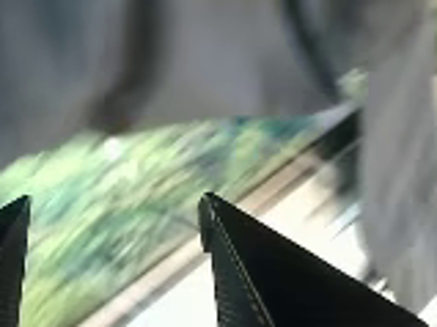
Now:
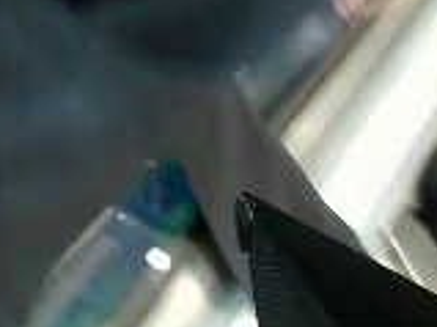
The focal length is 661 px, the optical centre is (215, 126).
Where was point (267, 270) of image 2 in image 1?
on the gripper
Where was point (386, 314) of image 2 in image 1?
on the gripper
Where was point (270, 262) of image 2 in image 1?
on the gripper
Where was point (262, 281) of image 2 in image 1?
on the gripper
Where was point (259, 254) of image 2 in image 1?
on the gripper
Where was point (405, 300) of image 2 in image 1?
on the gripper
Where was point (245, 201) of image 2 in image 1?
on the gripper
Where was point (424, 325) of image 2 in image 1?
on the gripper
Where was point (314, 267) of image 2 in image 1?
on the gripper
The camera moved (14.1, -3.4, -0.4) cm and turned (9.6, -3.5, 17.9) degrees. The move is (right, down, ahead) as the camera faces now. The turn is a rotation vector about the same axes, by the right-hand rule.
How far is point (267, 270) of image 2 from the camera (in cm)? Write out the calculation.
Match in image 1: it moves with the camera, so can't triangulate
Depth by eye: about 14.1 cm
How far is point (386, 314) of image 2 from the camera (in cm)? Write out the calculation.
Match in image 1: it moves with the camera, so can't triangulate
Depth by eye: about 10.2 cm
